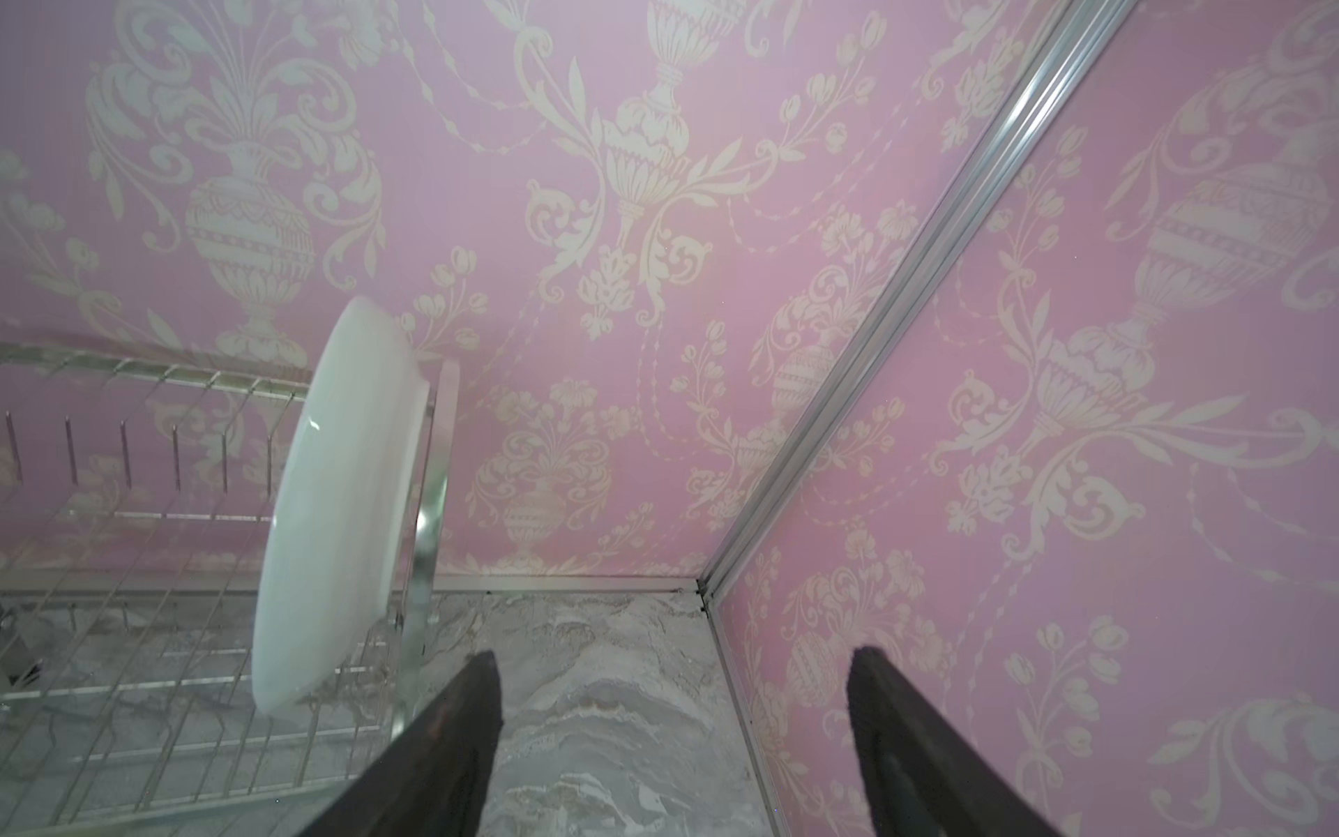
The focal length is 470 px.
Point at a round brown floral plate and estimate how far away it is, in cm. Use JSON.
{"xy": [341, 507], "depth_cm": 18.6}
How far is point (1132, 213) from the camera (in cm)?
37.5
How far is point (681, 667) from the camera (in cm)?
67.1
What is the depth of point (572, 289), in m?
0.460
